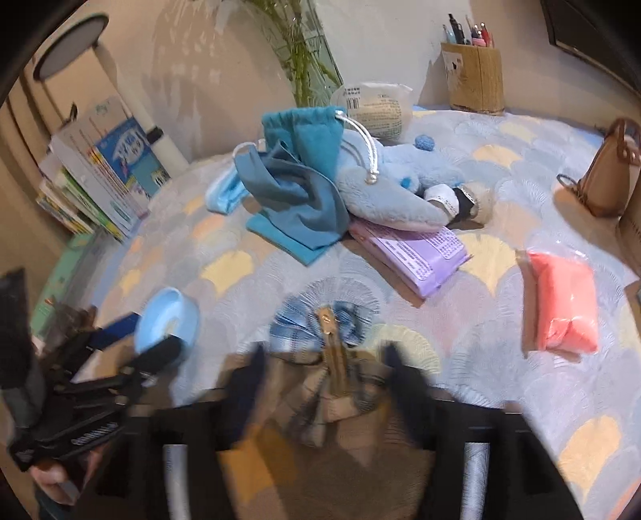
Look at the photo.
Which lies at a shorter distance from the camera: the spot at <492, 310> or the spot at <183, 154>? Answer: the spot at <492, 310>
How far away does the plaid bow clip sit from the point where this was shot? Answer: about 141 millimeters
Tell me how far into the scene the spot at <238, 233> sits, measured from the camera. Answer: about 225 millimeters
